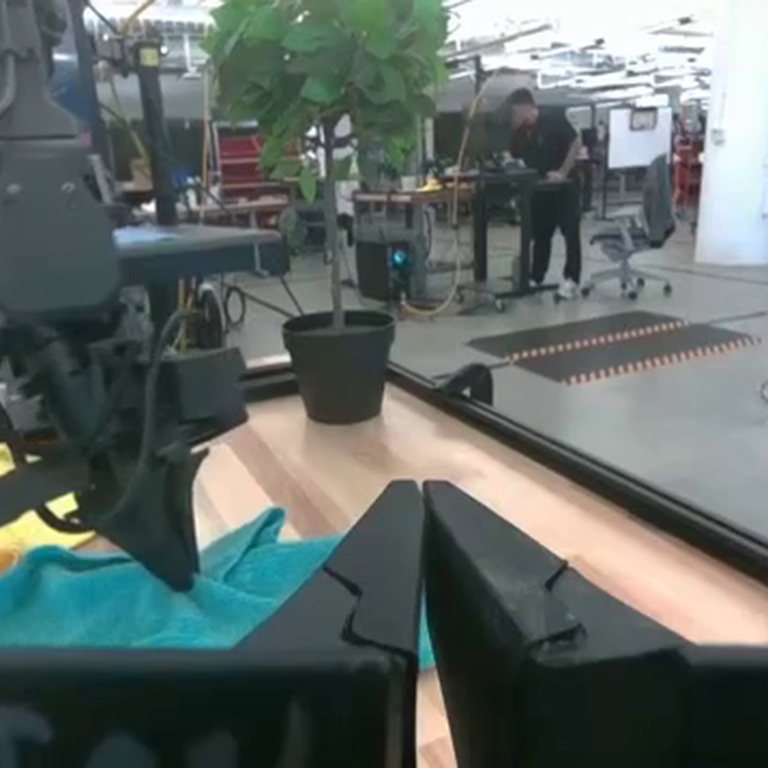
Prompt: How do I reposition the tool tip sideways and up or down so it's aimed at the teal towel @ (71, 599)?
Response: Left 182 mm, then down 213 mm.

Prompt: how far forward must the claw go to be level with the teal towel @ (71, 599)
Response: ~254 mm.

